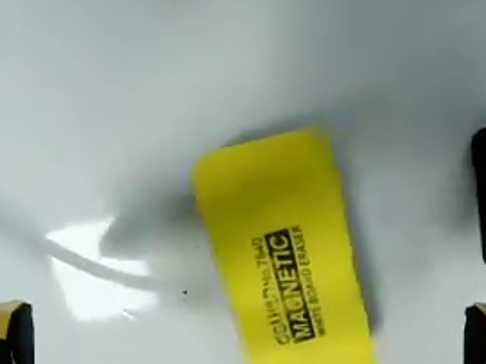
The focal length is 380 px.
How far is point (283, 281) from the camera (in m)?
0.132
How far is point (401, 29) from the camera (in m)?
0.157
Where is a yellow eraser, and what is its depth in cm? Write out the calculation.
Position in the image: (269, 200)
Edges: (226, 286), (352, 250)
Apparent size = √((352 − 226)² + (286 − 250)²) = 131 px
Real size ≈ 4.8 cm
Depth = focal length × real size / apparent size = 380 × 4.8 / 131 = 13.9 cm
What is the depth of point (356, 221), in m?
0.157
